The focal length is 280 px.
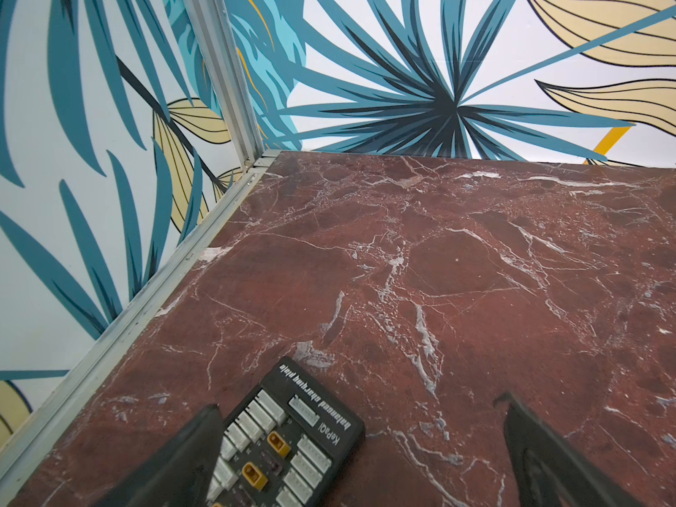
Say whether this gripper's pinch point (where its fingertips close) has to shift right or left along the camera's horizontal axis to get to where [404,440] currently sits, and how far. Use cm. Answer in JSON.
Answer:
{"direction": "right", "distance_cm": 3.1}

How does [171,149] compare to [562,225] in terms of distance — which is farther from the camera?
[171,149]

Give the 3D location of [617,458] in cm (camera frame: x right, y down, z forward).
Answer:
(15.5, 10.6, 14.4)

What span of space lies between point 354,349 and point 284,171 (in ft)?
0.872

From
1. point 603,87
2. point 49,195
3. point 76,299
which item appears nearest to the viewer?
point 49,195

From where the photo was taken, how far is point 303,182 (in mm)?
372

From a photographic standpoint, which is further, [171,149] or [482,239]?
[171,149]

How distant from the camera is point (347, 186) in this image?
0.354 m

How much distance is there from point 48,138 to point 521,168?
476 mm

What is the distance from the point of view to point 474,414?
168 mm

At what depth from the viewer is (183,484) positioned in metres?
0.081

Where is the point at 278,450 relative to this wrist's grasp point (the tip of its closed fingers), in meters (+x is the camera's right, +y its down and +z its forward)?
(-0.039, 0.048, 0.060)

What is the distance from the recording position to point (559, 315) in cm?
20.4

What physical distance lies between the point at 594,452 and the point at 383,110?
1.302 ft

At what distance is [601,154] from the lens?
357 mm

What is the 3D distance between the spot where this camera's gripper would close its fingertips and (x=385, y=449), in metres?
0.091

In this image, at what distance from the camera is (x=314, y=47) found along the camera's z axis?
0.375 m

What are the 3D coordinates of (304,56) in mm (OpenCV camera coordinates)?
(-43, -247, 384)

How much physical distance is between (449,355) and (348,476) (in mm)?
96

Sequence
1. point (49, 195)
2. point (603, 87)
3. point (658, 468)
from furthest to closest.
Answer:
point (603, 87) → point (49, 195) → point (658, 468)

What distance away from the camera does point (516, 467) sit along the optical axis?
0.082 m

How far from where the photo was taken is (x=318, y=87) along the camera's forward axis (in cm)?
40.5

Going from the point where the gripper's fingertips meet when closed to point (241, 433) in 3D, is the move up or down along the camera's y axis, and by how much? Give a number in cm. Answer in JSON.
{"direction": "down", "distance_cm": 4.3}

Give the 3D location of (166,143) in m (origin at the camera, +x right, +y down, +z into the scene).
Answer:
(-0.199, -0.121, 0.353)

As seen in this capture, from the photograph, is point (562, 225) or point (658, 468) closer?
point (658, 468)

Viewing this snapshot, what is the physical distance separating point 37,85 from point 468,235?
378mm

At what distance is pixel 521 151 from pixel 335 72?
28.1 cm
